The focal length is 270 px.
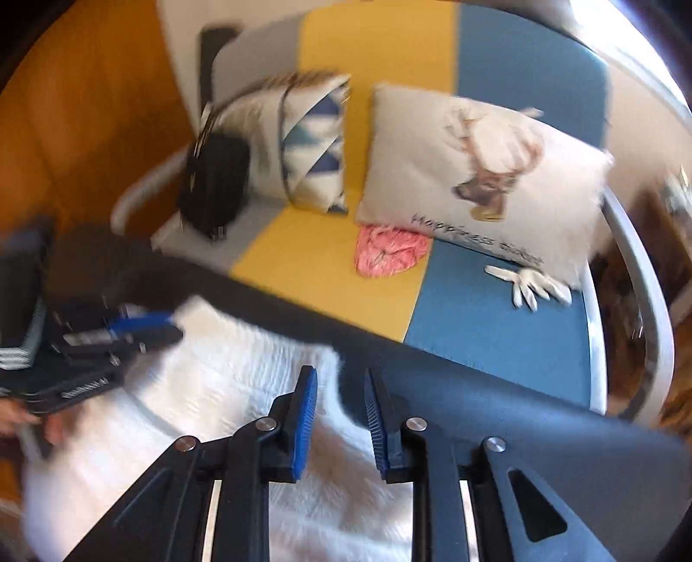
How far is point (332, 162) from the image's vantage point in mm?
505

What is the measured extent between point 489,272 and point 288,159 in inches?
18.67

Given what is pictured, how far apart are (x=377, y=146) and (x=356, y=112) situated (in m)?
0.122

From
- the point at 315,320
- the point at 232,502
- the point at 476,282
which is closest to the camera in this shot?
the point at 232,502

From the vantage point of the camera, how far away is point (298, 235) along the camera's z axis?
22.35 inches

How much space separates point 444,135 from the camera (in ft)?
1.184

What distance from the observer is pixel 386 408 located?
0.280ft

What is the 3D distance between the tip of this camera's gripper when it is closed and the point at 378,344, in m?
0.069

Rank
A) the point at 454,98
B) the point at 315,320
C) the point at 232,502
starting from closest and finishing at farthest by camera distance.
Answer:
the point at 232,502
the point at 315,320
the point at 454,98

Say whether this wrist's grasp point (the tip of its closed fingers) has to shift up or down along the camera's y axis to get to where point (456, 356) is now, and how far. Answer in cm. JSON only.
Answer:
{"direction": "down", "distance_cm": 5.2}

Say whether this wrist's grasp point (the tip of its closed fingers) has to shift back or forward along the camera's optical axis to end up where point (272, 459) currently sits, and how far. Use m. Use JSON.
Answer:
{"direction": "back", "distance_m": 0.063}

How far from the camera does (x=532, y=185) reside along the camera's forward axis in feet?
1.123

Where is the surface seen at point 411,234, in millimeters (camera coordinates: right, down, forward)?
(136, -131, 518)

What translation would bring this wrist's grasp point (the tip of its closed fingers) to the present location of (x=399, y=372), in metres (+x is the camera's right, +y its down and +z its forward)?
(0.038, 0.015, 0.051)

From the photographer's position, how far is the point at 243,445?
2.55 inches

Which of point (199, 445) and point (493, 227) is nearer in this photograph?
point (199, 445)

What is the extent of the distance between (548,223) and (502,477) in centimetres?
50.0

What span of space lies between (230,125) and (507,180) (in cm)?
60.3

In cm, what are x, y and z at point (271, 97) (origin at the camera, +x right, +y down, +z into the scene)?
(-15.0, -41.8, 41.9)

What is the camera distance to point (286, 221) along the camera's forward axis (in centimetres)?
60.4

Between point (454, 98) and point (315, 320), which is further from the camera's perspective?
point (454, 98)

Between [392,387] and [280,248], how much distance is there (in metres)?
0.445

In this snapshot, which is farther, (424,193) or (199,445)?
(424,193)

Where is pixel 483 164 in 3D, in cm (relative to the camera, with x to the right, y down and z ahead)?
(23.6, -22.8, 36.0)

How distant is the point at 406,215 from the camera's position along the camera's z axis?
50.2cm

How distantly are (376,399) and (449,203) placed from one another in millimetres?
450

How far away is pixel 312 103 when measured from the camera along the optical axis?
16.28 inches
